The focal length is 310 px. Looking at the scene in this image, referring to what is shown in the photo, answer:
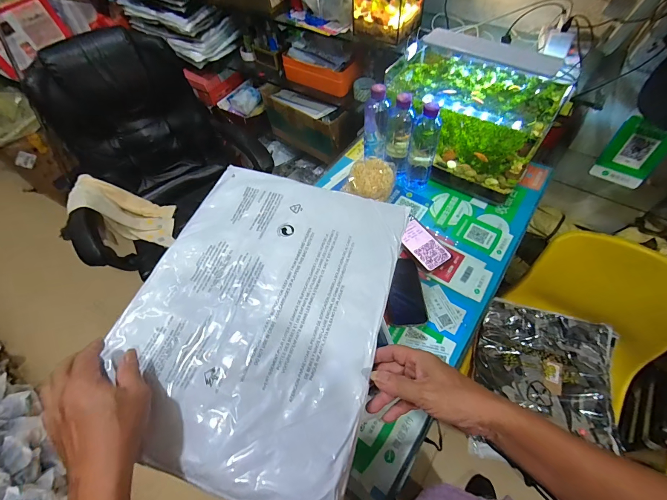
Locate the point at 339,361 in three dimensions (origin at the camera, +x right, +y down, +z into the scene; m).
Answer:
(0.007, 0.142, 0.393)

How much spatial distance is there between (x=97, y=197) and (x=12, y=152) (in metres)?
1.124

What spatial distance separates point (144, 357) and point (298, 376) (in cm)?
19.9

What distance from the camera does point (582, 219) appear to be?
1.035 m

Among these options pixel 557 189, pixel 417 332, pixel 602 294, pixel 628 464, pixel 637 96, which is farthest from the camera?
pixel 557 189

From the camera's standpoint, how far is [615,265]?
2.640 feet

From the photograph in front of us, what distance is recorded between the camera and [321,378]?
0.382 m

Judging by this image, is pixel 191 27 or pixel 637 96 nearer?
pixel 637 96

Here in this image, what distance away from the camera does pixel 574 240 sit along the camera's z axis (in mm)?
860

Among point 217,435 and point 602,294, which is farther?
point 602,294

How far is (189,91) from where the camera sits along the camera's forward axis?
50.25 inches

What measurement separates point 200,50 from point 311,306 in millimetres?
1422

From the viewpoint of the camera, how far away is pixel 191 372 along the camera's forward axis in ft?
1.255

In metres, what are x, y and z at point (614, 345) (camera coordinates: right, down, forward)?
(0.825, 0.281, 0.909)

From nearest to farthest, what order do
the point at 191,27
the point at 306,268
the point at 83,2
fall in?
the point at 306,268 < the point at 191,27 < the point at 83,2

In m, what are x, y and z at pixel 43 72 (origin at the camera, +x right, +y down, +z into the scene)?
(-0.915, -0.562, 0.979)

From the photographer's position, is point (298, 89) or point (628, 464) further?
point (298, 89)

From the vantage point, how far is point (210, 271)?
456 mm

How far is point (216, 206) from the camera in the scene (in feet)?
1.729

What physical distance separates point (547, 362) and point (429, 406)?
0.799 m

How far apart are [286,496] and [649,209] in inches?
47.41

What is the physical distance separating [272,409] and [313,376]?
59mm

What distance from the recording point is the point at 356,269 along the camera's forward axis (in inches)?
18.17
